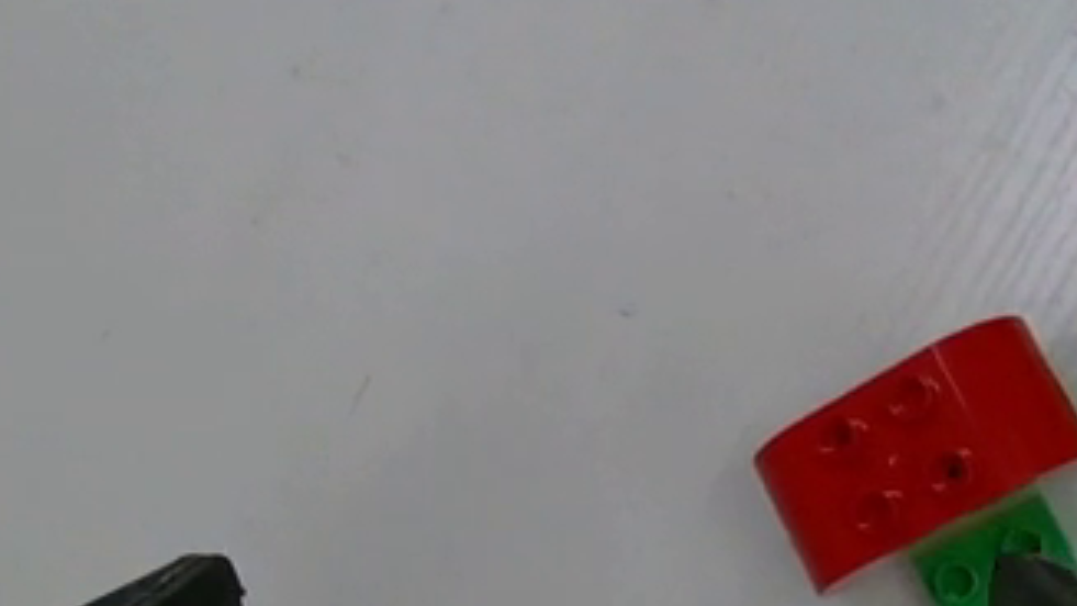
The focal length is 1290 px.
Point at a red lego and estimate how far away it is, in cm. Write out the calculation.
Position in the image: (950, 433)
Endpoints: (780, 515), (1054, 378)
Apparent size = sqrt((1054 - 780)^2 + (515 - 378)^2) = 306 px
Actual size: about 6.0 cm
Distance = focal length * actual size / apparent size = 1290 * 6.0 / 306 = 25.3 cm
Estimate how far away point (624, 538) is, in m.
0.321
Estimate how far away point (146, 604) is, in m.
0.128
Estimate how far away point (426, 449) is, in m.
0.346
